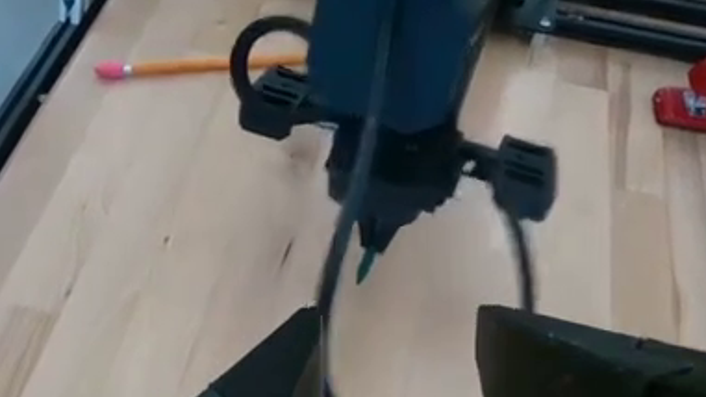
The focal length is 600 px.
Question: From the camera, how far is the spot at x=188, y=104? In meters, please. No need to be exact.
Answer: From the lens, the spot at x=188, y=104 is about 0.51 meters away.

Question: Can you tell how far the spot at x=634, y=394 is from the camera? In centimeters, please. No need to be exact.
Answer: In this image, the depth of the spot at x=634, y=394 is roughly 6 centimeters.

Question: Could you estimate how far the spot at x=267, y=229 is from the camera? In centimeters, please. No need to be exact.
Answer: In camera coordinates, the spot at x=267, y=229 has a depth of 45 centimeters.

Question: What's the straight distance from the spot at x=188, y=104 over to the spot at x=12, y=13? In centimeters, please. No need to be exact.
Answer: The direct distance between the spot at x=188, y=104 and the spot at x=12, y=13 works out to 143 centimeters.

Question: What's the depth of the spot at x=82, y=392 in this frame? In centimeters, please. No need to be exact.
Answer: In camera coordinates, the spot at x=82, y=392 has a depth of 37 centimeters.

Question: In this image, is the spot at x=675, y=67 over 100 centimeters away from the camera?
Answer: No.

